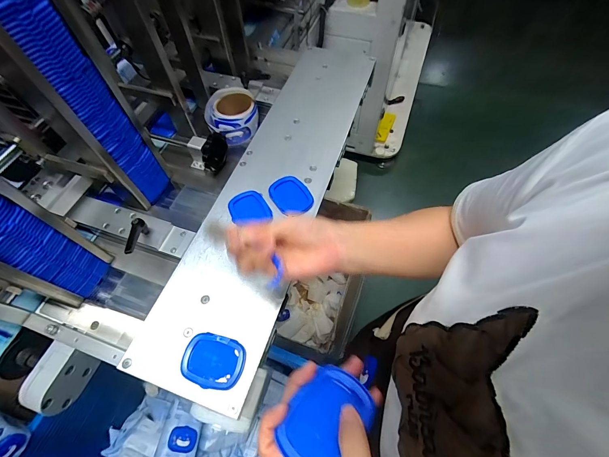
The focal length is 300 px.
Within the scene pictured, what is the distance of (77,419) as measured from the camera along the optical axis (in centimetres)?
99.7

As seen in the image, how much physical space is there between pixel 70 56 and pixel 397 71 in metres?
2.028

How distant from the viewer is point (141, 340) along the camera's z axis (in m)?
0.424

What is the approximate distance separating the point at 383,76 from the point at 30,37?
4.464 feet

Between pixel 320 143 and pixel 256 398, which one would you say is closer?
pixel 256 398

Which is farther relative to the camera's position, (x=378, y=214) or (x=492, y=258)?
(x=378, y=214)

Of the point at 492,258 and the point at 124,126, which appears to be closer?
the point at 492,258

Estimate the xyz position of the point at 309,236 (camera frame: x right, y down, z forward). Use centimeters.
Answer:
(0.5, 0.8, 31.9)

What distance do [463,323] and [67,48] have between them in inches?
20.55

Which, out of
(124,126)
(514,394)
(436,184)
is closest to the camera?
(514,394)

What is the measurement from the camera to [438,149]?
2033mm

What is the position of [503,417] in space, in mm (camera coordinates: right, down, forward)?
(126, 119, 190)

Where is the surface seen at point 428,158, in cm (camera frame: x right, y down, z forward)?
(82.1, -46.5, 198.4)

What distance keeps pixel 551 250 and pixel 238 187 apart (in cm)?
45.1

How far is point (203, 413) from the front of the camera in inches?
14.85

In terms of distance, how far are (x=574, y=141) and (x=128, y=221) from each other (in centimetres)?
57.6

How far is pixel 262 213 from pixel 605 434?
442mm

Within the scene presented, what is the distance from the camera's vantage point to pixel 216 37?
65.8 cm

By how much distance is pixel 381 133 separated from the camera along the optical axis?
170.9cm

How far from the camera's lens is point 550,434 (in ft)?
0.553

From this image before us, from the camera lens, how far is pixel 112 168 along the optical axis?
18.89 inches

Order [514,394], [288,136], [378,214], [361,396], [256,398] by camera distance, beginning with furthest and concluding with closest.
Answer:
[378,214] → [288,136] → [256,398] → [361,396] → [514,394]

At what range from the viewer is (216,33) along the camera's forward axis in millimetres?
663
